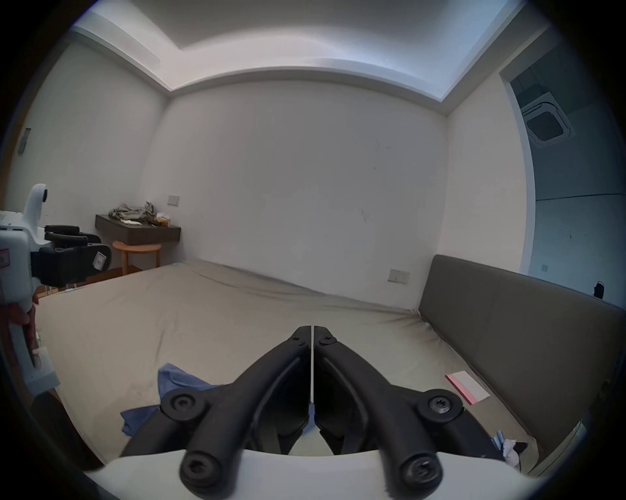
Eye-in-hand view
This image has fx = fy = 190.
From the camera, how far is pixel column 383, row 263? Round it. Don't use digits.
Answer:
One hundred thirty-seven centimetres
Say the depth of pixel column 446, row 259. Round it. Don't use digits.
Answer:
One hundred nine centimetres
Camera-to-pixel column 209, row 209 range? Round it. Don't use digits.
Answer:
One hundred forty-five centimetres
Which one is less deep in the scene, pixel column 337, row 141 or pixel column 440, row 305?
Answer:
Pixel column 440, row 305
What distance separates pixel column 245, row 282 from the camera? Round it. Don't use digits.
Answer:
One hundred twenty-five centimetres
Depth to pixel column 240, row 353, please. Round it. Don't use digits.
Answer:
Fifty-six centimetres
